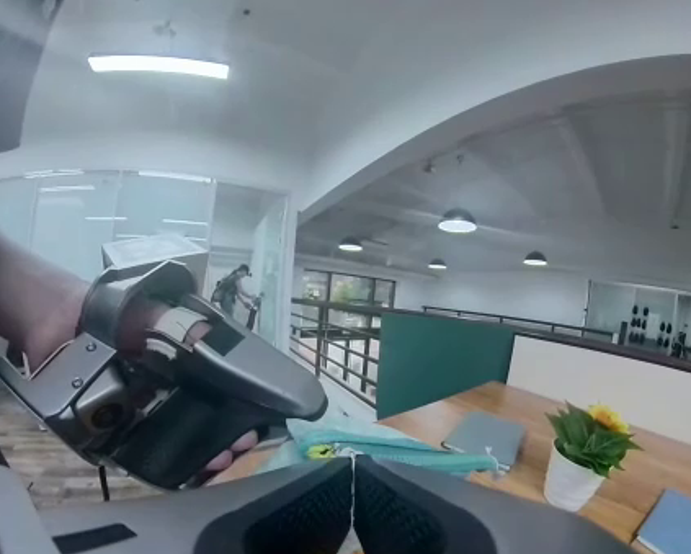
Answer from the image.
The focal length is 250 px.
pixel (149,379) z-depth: 0.1 meters
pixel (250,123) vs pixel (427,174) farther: Pixel (427,174)
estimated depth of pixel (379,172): 2.1 meters
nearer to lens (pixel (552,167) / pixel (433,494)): Pixel (433,494)
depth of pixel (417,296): 5.4 meters
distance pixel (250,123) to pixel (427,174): 2.5 meters
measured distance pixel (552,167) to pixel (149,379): 4.5 meters
